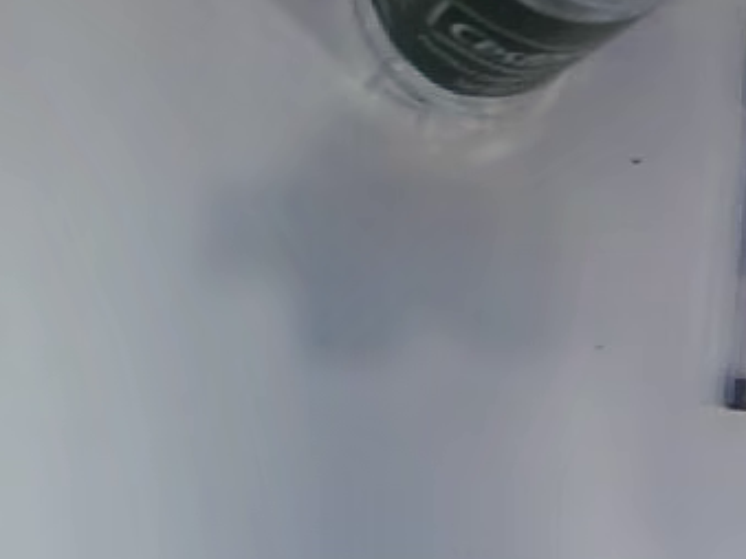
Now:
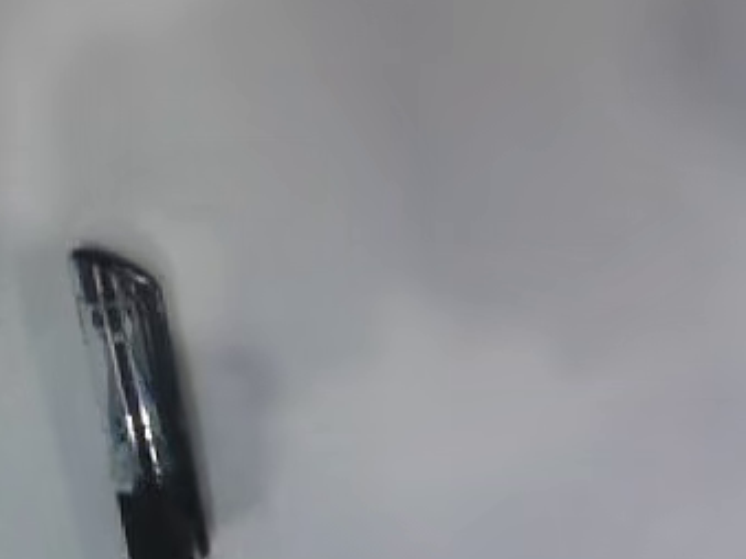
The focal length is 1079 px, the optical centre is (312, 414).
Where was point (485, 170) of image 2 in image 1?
out of view
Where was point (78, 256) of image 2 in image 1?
out of view
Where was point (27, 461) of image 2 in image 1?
out of view
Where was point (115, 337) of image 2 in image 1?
out of view
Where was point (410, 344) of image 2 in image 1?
out of view
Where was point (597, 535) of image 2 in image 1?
out of view
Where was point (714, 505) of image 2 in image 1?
out of view
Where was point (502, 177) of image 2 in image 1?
out of view
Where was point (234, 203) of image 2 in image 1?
out of view
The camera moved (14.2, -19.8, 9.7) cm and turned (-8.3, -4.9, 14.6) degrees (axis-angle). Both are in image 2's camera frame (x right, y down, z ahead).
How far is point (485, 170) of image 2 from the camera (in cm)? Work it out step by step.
Match in image 1: out of view, so can't triangulate
Depth by eye ≈ 17.6 cm
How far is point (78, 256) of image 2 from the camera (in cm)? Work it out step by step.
Match in image 1: out of view, so can't triangulate
Depth by eye ≈ 16.8 cm
